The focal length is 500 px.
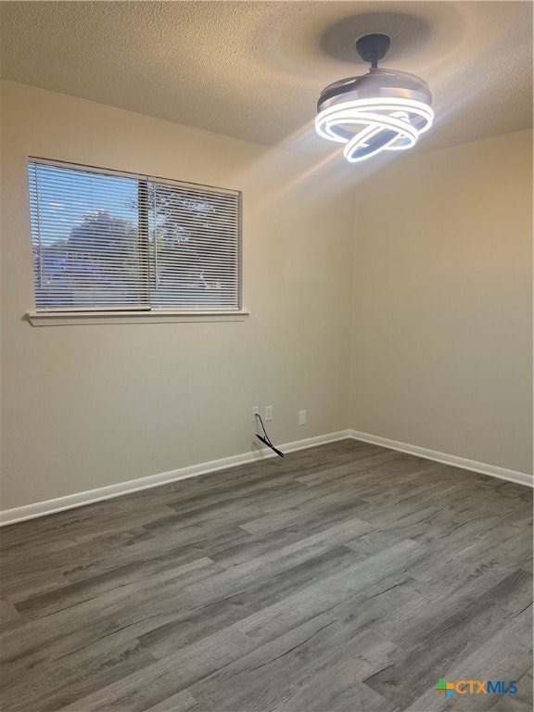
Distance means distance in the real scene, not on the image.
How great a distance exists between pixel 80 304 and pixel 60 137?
96 centimetres

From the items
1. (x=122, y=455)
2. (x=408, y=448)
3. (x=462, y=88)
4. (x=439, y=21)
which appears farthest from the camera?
(x=408, y=448)

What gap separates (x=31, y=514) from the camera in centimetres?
296

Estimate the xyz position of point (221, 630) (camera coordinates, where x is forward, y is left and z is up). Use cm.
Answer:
(200, 18, -109)

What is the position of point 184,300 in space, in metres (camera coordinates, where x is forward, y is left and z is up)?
(3.53, 0.58, 0.39)

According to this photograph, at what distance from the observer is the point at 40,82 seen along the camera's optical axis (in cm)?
269

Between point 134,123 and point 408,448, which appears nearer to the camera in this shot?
point 134,123

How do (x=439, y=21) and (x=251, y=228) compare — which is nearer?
(x=439, y=21)

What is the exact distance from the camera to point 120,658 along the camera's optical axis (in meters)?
1.84

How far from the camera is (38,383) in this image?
2.94 m

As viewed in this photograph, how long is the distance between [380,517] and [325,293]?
205 cm

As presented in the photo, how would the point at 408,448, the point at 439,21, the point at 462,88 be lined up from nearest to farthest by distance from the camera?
the point at 439,21 < the point at 462,88 < the point at 408,448

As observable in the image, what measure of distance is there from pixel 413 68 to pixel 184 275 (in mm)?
1864

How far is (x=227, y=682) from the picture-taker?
173 cm

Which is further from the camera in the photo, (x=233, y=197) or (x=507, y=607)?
(x=233, y=197)

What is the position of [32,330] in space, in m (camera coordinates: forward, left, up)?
(2.88, 1.35, 0.15)

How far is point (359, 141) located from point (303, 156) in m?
1.59

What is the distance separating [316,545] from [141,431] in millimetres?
1418

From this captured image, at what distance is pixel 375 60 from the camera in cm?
231

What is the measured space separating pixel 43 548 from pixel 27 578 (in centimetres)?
28

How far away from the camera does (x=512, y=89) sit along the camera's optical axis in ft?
8.87

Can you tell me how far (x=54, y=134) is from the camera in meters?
2.86

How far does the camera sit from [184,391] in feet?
11.8
